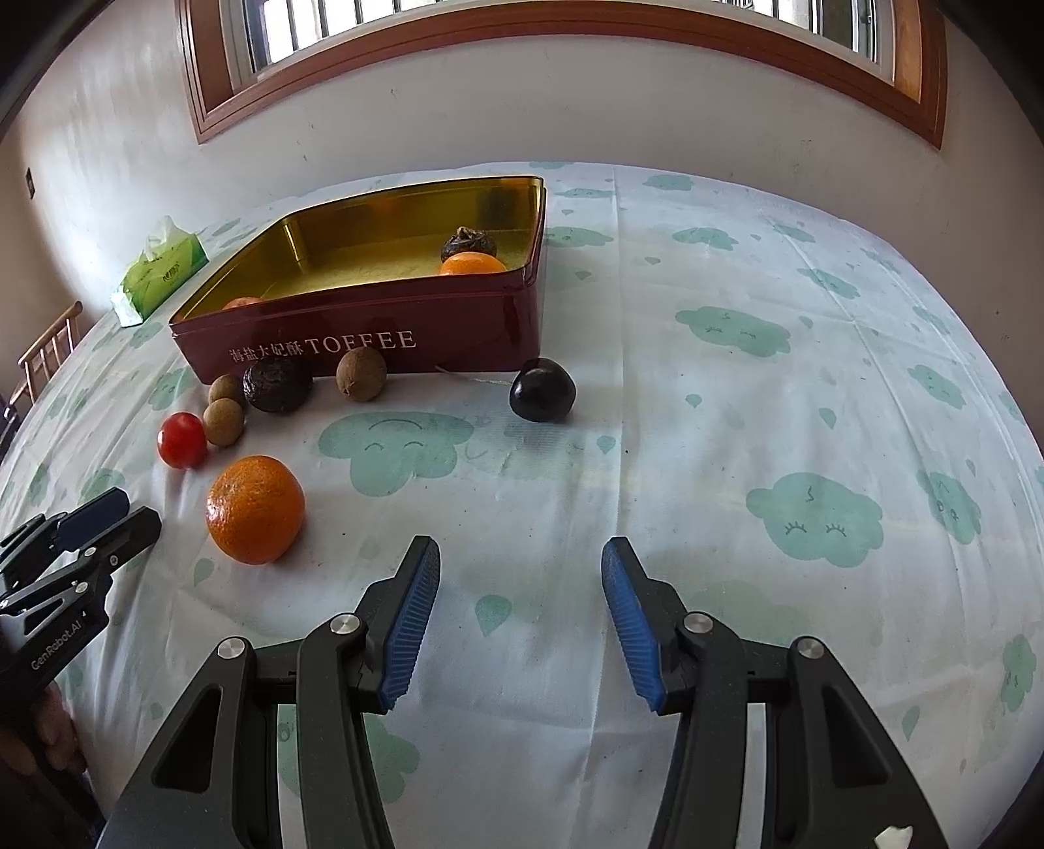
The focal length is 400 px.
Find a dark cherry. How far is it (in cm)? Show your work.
Pixel: (541, 390)
Edge pixels: (515, 378), (572, 406)
Apparent size = sqrt((572 - 515)**2 + (406 - 378)**2) = 64 px
Real size ~ 2.5 cm
Distance from the camera = focal length * real size / apparent size = 400 * 2.5 / 64 = 15.6 cm
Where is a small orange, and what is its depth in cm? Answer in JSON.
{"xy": [255, 502], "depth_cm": 11.6}
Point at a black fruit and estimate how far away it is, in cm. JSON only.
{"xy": [277, 384], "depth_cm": 17.0}
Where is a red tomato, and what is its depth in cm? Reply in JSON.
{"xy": [183, 440], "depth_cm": 15.0}
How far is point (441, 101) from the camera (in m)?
0.479
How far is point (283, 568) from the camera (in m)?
0.130
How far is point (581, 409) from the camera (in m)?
0.170
